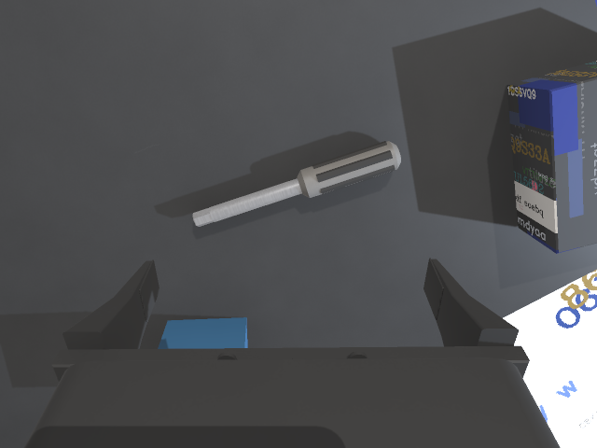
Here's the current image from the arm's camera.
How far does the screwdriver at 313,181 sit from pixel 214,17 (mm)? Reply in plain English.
Straight-line distance, pixel 214,17 to the screwdriver at 313,181: 96 mm.
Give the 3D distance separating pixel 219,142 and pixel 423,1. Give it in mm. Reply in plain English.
Straight-line distance, pixel 219,142 to pixel 423,1: 127 mm.
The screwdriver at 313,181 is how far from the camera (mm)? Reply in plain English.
The camera sees the screwdriver at 313,181 at a depth of 241 mm.
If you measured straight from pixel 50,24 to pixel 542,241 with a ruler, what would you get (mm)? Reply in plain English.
Measured in 3D, the distance from pixel 50,24 to pixel 542,241 is 279 mm.
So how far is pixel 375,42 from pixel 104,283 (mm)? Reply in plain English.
The actual distance between pixel 375,42 and pixel 104,283 is close to 206 mm.
